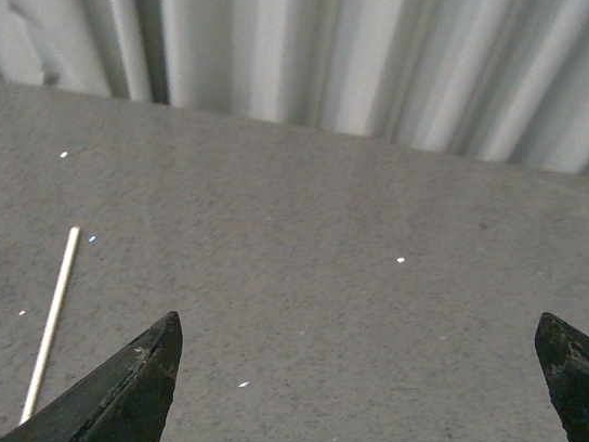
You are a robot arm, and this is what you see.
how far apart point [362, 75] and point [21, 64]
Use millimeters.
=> 468 millimetres.
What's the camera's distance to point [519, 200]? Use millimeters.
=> 568 millimetres.
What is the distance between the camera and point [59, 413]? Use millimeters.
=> 68 millimetres.
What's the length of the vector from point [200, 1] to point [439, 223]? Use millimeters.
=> 402 millimetres.
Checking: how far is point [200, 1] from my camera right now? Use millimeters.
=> 543 millimetres.
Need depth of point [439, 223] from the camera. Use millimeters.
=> 510 millimetres.
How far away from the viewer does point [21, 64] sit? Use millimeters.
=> 606 millimetres.
